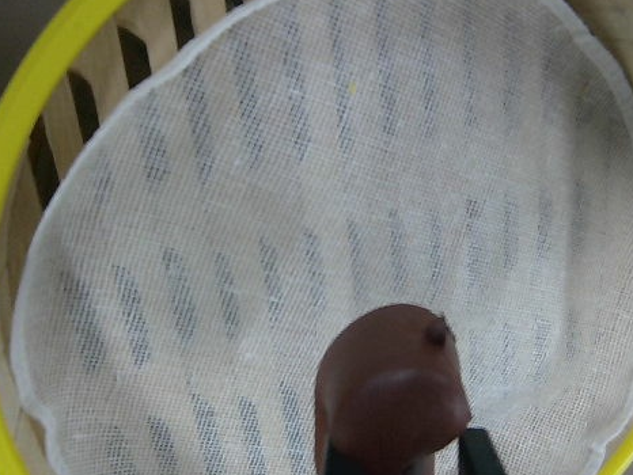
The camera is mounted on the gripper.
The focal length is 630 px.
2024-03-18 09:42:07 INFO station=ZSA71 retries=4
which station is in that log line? ZSA71
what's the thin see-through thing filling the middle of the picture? a white mesh cloth
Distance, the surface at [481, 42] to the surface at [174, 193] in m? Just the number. 0.098
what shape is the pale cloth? roughly round
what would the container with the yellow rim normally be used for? it's normally used for holding or carrying things.
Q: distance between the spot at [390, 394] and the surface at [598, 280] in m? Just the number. 0.132
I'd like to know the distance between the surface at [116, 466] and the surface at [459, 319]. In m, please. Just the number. 0.120
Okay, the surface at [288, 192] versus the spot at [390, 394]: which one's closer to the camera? spot at [390, 394]
